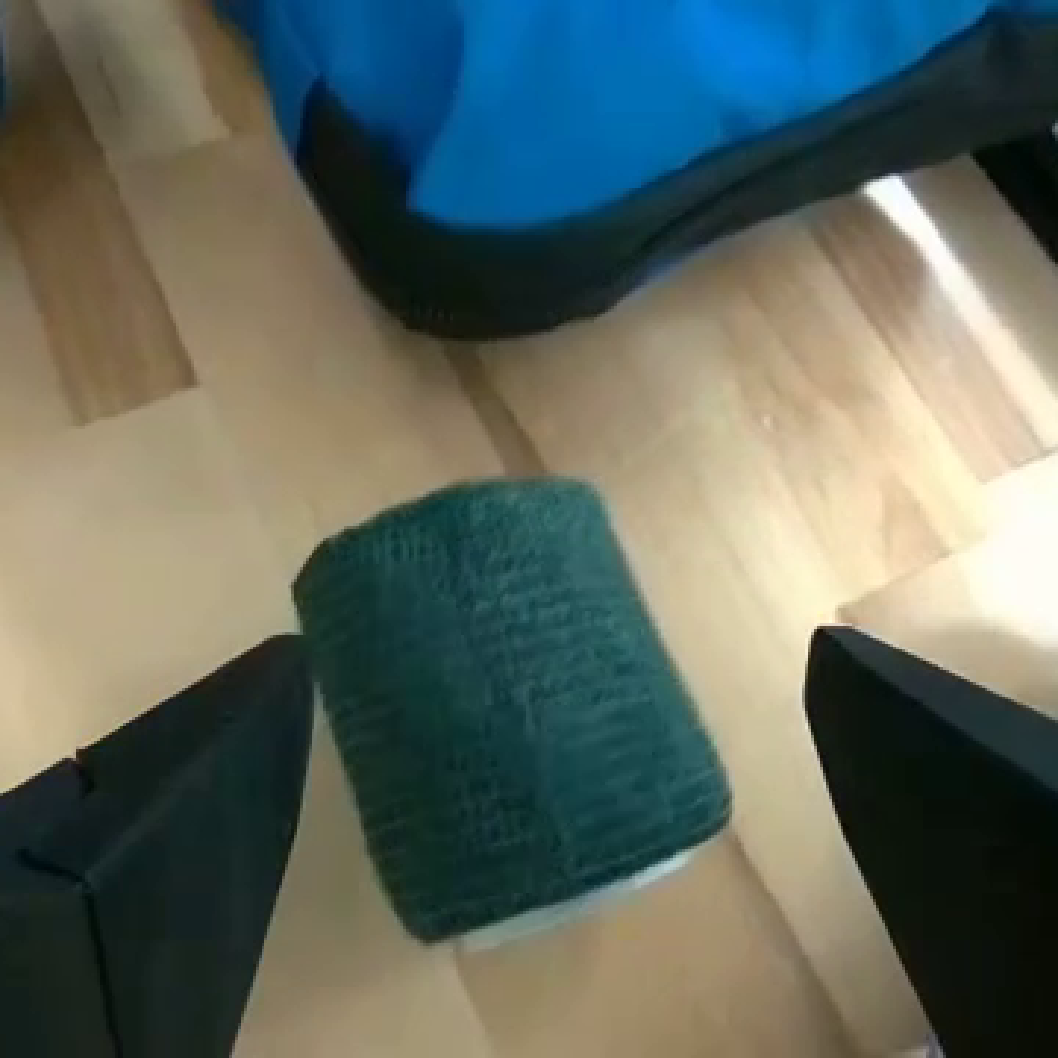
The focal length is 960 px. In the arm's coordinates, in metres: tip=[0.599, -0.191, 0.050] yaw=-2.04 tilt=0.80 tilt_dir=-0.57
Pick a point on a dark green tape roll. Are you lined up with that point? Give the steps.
Dark green tape roll: pixel (506, 747)
Going straight down, the gripper lands at: (577, 709)
Error right in the picture ≈ -0.009 m
Error up in the picture ≈ -0.005 m
Picture right, in the arm's axes = (cos(yaw), sin(yaw)) = (cos(-2.04), sin(-2.04)) = (-0.452, -0.892)
Picture up, in the arm's axes = (-sin(yaw), cos(yaw)) = (0.892, -0.452)
Move = error right * picture right + error up * picture up = -0.009 * (-0.452, -0.892) + (-0.005) * (0.892, -0.452) = (0.000, 0.010) m
New position = tip + move = (0.599, -0.191) + (0.000, 0.010) = (0.599, -0.181) m
Length of the move = sqrt(0.000^2 + 0.010^2) = 0.010 m
Lined up (within 0.02 m)? 0.010 < 0.02, so yes
